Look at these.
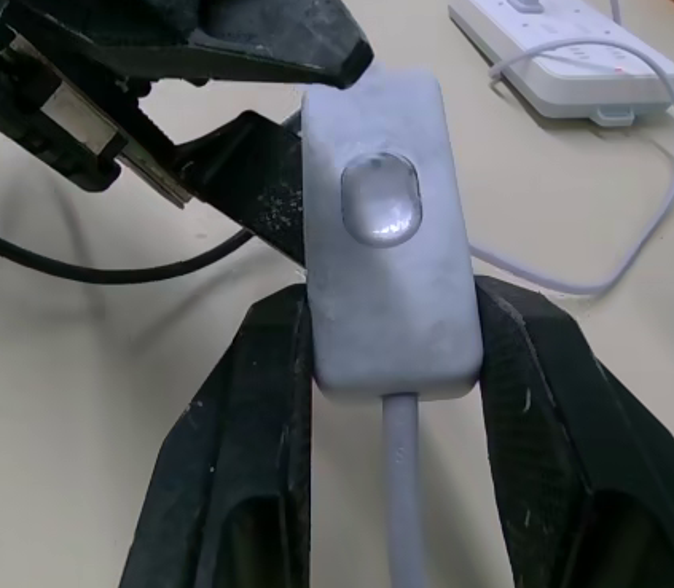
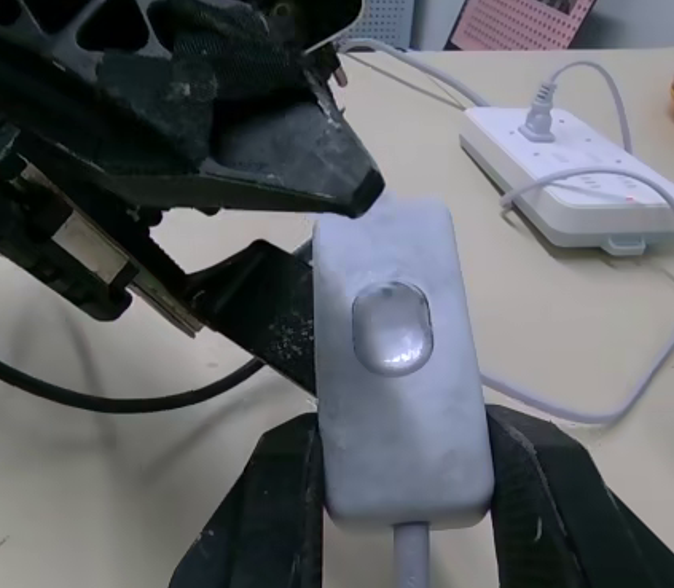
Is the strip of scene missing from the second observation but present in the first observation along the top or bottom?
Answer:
bottom
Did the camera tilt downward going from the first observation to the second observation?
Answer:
no
